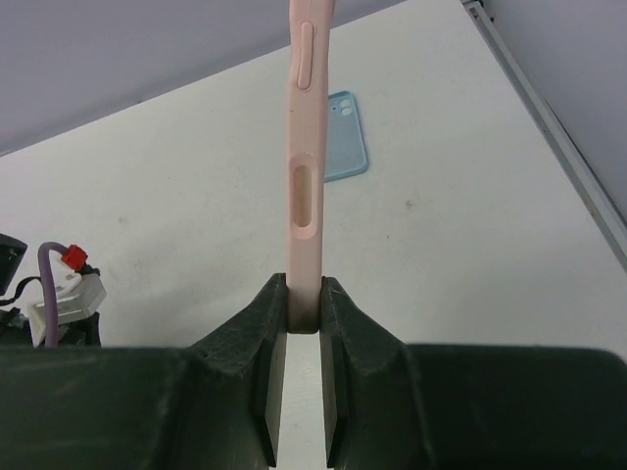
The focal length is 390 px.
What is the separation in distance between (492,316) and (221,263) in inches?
13.38

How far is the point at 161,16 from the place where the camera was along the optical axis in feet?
2.07

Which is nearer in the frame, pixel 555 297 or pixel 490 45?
pixel 555 297

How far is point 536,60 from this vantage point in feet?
1.75

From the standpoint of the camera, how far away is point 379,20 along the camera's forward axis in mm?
648

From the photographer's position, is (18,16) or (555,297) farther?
(18,16)

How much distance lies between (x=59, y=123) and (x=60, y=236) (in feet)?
0.95

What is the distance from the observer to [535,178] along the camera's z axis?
1.494ft

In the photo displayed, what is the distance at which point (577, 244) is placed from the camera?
41.2 cm

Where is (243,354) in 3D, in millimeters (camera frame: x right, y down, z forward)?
(-13, 23, 73)

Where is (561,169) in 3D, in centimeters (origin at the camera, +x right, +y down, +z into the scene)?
(29.6, -7.6, 45.2)

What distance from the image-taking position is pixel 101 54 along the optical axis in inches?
26.44

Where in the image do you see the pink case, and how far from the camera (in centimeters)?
[306, 166], 11.0 centimeters

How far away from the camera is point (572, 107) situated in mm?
486

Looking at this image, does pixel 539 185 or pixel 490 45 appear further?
pixel 490 45

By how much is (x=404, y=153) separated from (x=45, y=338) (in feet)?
1.49

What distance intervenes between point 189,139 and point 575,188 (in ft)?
1.85

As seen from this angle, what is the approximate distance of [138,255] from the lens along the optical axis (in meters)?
0.58
